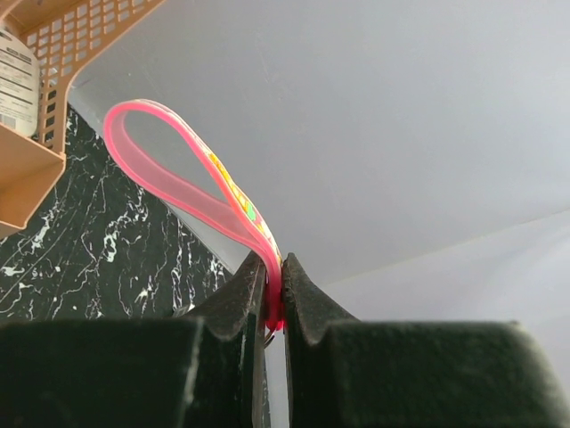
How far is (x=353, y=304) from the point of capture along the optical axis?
3.082ft

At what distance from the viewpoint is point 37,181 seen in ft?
1.127

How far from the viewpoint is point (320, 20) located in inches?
20.36

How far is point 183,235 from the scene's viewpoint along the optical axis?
711 mm

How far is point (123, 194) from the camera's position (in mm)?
571

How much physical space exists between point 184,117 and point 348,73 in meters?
0.287

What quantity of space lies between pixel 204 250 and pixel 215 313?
714mm

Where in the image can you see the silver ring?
[267,338]

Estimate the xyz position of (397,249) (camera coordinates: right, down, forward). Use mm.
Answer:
(316, 87, 926)

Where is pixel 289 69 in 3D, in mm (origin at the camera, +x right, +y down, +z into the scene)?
(18, -237, 565)

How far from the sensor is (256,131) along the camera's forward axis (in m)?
0.639

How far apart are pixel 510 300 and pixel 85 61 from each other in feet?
3.025

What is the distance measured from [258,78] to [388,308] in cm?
64.3

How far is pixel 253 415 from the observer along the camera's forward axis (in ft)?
0.239

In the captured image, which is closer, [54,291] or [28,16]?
[54,291]

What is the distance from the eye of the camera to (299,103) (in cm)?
60.9

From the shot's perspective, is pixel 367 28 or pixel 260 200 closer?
pixel 367 28

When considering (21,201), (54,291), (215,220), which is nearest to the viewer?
(215,220)
